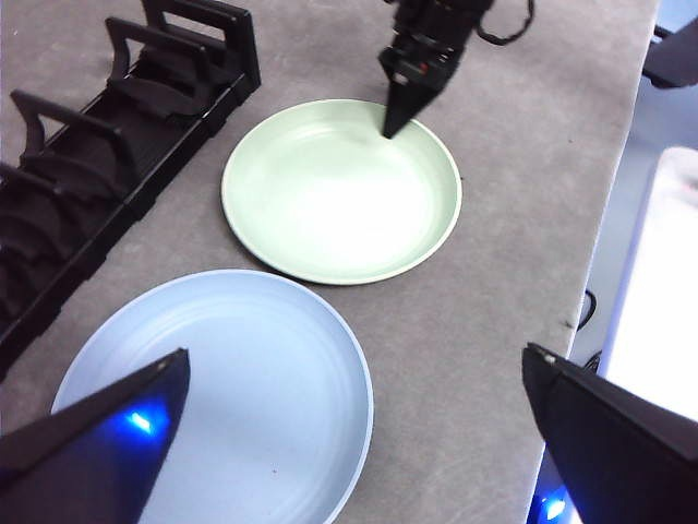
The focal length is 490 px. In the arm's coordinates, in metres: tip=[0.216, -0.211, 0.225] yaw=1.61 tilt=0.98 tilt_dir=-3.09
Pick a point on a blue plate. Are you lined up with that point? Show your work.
Blue plate: pixel (219, 404)
Spot straight below the gripper: (365, 506)
Error right in the picture ≈ -0.097 m
Error up in the picture ≈ 0.062 m
Picture right, in the arm's axes = (cos(yaw), sin(yaw)) = (cos(1.61), sin(1.61)) = (-0.039, 0.999)
Picture up, in the arm's axes = (-sin(yaw), cos(yaw)) = (-0.999, -0.039)
Move = error right · picture right + error up · picture up = -0.097 · (-0.039, 0.999) + 0.062 · (-0.999, -0.039) = (-0.058, -0.099) m
New position = tip + move = (0.216, -0.211) + (-0.058, -0.099) = (0.158, -0.310) m
Length of the move = √((-0.058)² + (-0.099)²) = 0.115 m
Lined up (within 0.02 m)? 0.115 ≥ 0.02, so no
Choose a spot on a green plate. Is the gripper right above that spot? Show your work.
Green plate: pixel (337, 197)
Spot straight below the gripper: (365, 506)
Error right in the picture ≈ -0.020 m
Error up in the picture ≈ 0.246 m
Picture right, in the arm's axes = (cos(yaw), sin(yaw)) = (cos(1.61), sin(1.61)) = (-0.039, 0.999)
Picture up, in the arm's axes = (-sin(yaw), cos(yaw)) = (-0.999, -0.039)
Move = error right · picture right + error up · picture up = -0.020 · (-0.039, 0.999) + 0.246 · (-0.999, -0.039) = (-0.245, -0.030) m
New position = tip + move = (0.216, -0.211) + (-0.245, -0.030) = (-0.029, -0.241) m
Length of the move = √((-0.245)² + (-0.030)²) = 0.247 m
Lined up (within 0.02 m)? 0.247 ≥ 0.02, so no
